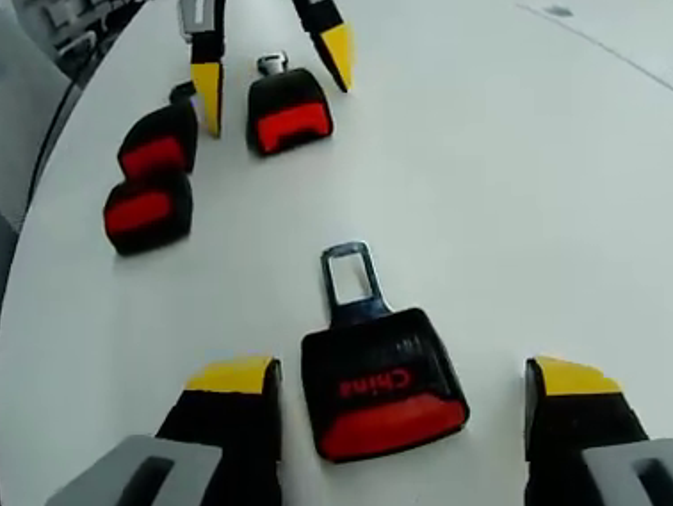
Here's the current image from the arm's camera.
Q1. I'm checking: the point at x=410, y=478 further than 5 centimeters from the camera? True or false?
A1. true

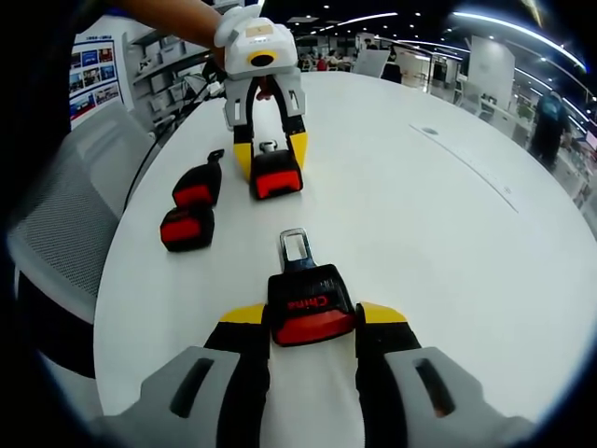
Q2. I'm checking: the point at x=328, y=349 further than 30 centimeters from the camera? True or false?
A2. false

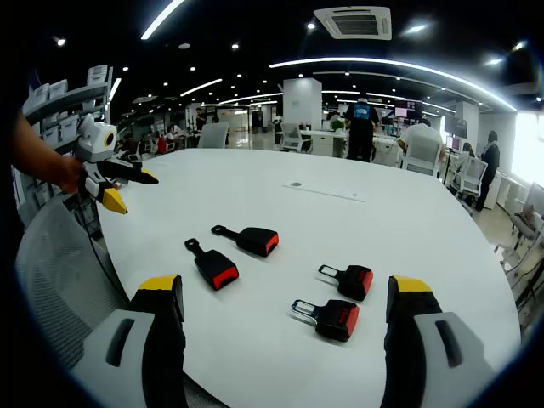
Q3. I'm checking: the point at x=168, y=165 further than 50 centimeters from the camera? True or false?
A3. true

